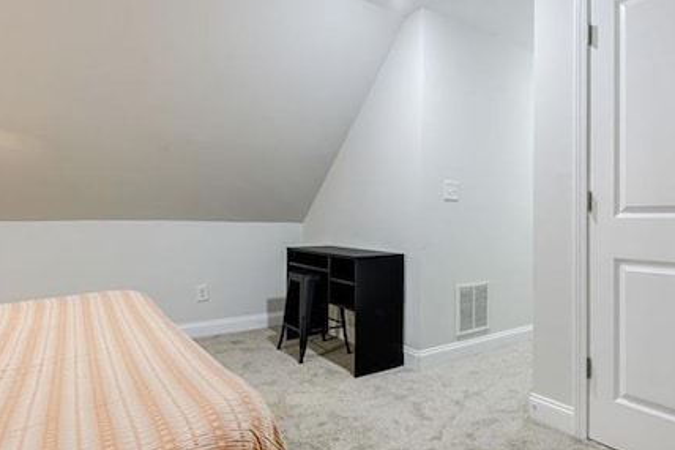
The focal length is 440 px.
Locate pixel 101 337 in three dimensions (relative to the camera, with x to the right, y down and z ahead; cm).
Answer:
(-66, 32, 129)

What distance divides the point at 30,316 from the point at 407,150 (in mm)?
2163

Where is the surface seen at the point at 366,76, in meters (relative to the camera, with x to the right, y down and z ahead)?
(0.23, -1.08, 3.23)

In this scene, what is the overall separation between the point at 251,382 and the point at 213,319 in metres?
1.25

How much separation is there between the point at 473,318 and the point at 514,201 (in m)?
0.99

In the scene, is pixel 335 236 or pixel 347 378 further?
pixel 335 236

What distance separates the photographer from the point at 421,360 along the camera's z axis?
9.19 feet

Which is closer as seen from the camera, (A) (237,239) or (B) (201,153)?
(B) (201,153)

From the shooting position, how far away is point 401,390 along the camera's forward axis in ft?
8.15

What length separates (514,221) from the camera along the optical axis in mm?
3352

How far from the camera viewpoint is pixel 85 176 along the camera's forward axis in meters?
3.18

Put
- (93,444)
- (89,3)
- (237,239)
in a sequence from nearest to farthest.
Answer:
(93,444) < (89,3) < (237,239)

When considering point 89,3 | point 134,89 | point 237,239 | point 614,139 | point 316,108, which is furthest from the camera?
point 237,239

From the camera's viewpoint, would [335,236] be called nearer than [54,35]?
No

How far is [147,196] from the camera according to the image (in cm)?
345

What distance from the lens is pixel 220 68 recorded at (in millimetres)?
2864

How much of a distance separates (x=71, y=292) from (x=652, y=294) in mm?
3592

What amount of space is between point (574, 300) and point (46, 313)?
213 centimetres

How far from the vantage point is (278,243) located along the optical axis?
13.7ft

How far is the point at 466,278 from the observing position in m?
3.06

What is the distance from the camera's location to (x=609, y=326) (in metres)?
1.78

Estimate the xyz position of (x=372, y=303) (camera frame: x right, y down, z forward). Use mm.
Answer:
(238, 506, 2795)

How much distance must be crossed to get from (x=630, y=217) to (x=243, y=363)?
244 centimetres
